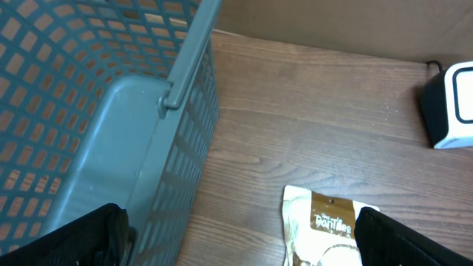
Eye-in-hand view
What lateral offset do the fingertips have to make up to be aligned with the packet? -> Right: 126 millimetres
depth from camera for the packet -> Approximately 368 millimetres
